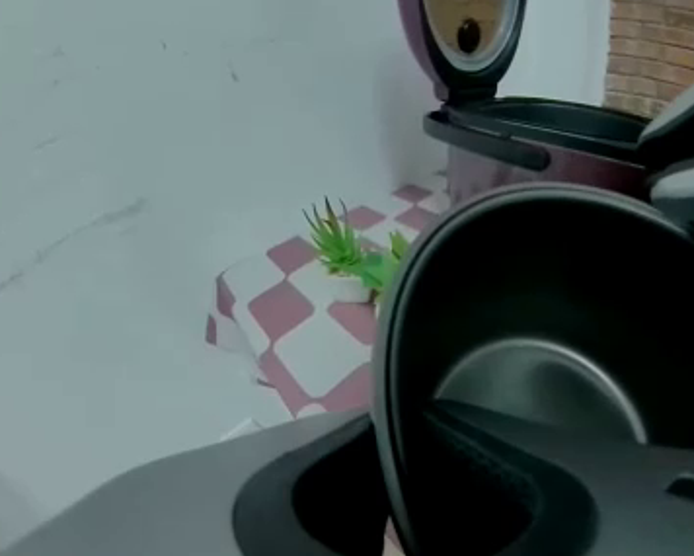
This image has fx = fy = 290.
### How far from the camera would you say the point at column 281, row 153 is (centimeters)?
41.3 cm

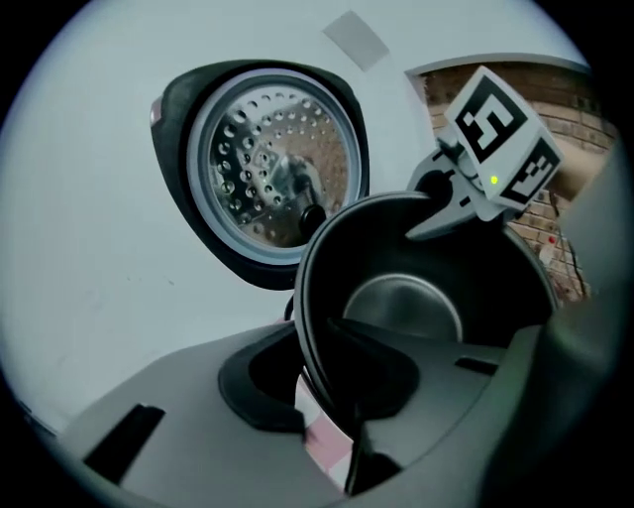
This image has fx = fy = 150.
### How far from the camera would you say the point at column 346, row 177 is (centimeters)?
21.3 cm

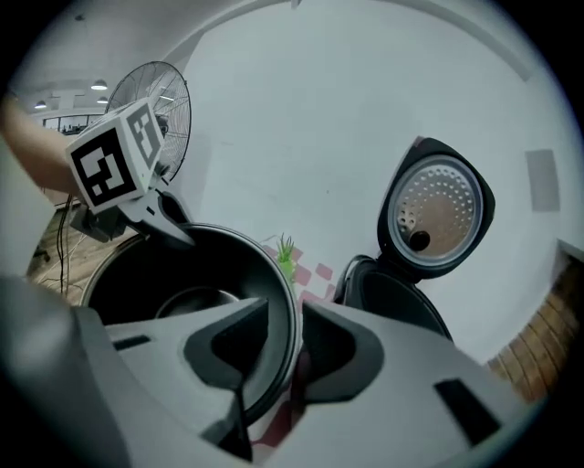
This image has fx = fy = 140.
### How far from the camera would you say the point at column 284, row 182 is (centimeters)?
51.7 cm

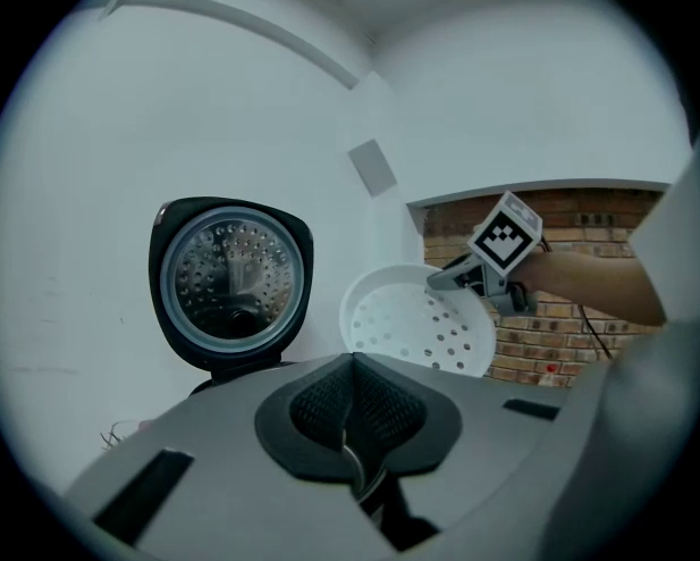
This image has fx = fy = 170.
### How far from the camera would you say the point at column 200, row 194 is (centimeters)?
29.8 cm

